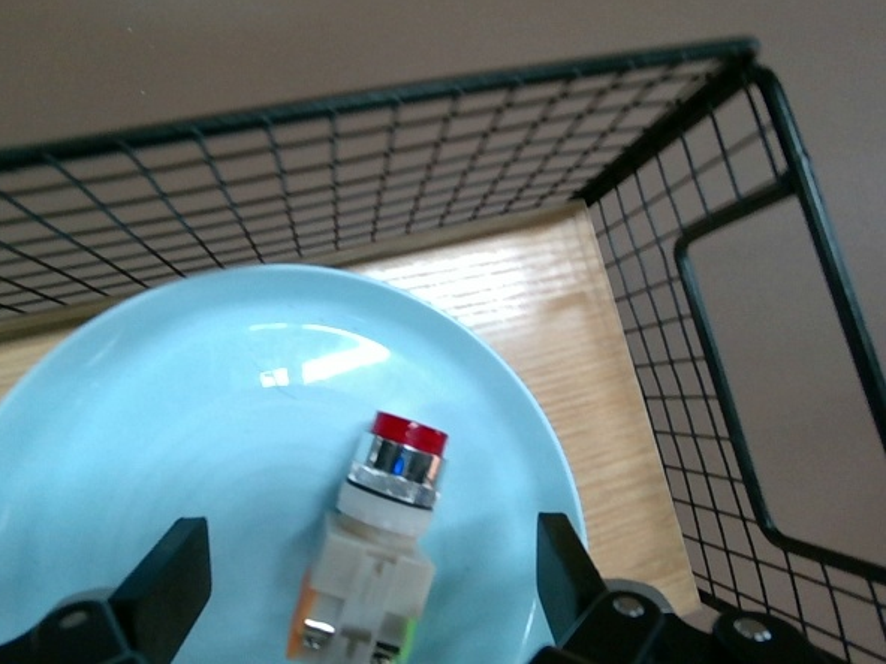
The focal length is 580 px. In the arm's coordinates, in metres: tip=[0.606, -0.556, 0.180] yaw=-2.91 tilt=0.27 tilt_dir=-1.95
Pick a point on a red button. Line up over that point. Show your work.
Red button: at (373, 558)
Going straight down, the gripper lands at: (368, 513)
Error right in the image ~ 0.001 m
Error up in the image ~ -0.014 m
Image right, in the arm's axes = (cos(yaw), sin(yaw)) = (cos(-2.91), sin(-2.91)) = (-0.973, -0.230)
Image up, in the arm's axes = (-sin(yaw), cos(yaw)) = (0.230, -0.973)
Move = error right * image right + error up * image up = 0.001 * (-0.973, -0.230) + (-0.014) * (0.230, -0.973) = (-0.004, 0.013) m
Goal = tip + move = (0.606, -0.556) + (-0.004, 0.013) = (0.602, -0.543) m
Distance to move = sqrt((-0.004)**2 + 0.013**2) = 0.014 m
Lined up before the move (within 0.02 m)? 0.014 < 0.02, so yes
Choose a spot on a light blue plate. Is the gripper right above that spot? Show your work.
Light blue plate: at (121, 438)
Going straight down, the gripper lands at: (368, 513)
Error right in the image ~ -0.082 m
Error up in the image ~ 0.024 m
Image right, in the arm's axes = (cos(yaw), sin(yaw)) = (cos(-2.91), sin(-2.91)) = (-0.973, -0.230)
Image up, in the arm's axes = (-sin(yaw), cos(yaw)) = (0.230, -0.973)
Move = error right * image right + error up * image up = -0.082 * (-0.973, -0.230) + 0.024 * (0.230, -0.973) = (0.085, -0.004) m
Goal = tip + move = (0.606, -0.556) + (0.085, -0.004) = (0.691, -0.560) m
Distance to move = sqrt(0.085**2 + (-0.004)**2) = 0.085 m
Lined up (within 0.02 m)? 0.085 >= 0.02, so no
